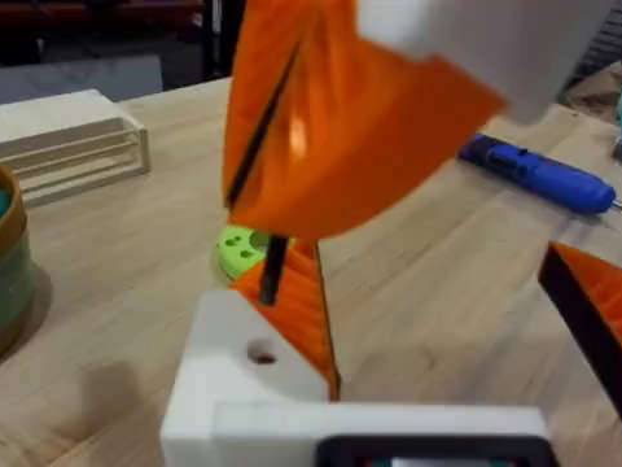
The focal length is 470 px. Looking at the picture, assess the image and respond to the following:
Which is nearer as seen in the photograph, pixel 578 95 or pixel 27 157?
pixel 27 157

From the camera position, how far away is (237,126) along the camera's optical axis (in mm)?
134

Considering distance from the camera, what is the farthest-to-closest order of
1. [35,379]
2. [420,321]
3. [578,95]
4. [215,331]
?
[578,95] → [420,321] → [35,379] → [215,331]

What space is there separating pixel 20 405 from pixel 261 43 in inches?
10.99

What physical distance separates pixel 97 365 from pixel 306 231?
0.884 feet

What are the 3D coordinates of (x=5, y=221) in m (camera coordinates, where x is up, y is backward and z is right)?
(0.007, -0.276, -0.175)

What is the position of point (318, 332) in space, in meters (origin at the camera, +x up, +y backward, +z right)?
(-0.030, -0.140, 0.002)

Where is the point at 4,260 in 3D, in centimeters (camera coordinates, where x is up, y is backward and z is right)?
(-1.6, -28.3, -18.0)

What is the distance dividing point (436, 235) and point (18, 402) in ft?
1.25

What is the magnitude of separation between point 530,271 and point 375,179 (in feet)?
1.38

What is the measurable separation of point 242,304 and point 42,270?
0.31 meters

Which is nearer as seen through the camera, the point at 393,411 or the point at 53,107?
the point at 393,411

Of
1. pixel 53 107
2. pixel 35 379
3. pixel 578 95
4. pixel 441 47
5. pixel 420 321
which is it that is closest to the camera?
pixel 441 47

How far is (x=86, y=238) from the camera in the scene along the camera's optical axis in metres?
0.42

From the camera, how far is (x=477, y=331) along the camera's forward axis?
388 millimetres

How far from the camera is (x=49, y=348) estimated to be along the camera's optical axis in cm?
32.8

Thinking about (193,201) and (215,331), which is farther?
(193,201)

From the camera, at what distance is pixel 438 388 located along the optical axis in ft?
1.11

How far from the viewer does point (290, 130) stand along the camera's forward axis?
4.13 inches

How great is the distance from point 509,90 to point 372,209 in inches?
1.43

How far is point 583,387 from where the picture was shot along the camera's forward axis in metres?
0.35

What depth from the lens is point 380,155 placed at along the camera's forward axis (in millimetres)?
90

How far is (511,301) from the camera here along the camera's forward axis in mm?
422
